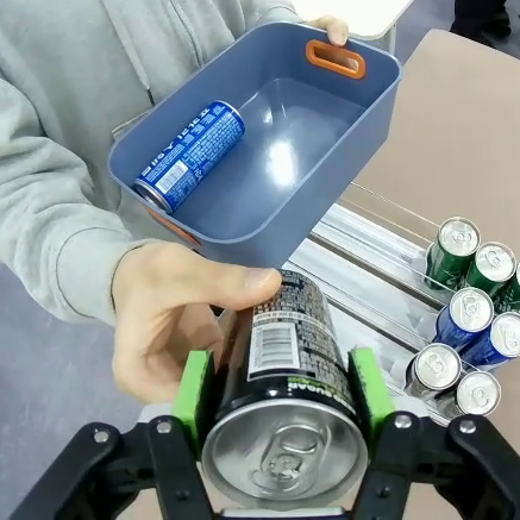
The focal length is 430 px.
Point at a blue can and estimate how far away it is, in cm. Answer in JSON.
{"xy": [171, 175], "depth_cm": 42.9}
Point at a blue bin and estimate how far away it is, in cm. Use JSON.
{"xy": [312, 100], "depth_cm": 52.5}
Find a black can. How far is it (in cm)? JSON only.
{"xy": [286, 448], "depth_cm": 10.7}
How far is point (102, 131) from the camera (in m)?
0.438
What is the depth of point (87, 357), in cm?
154.0
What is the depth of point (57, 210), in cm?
30.6
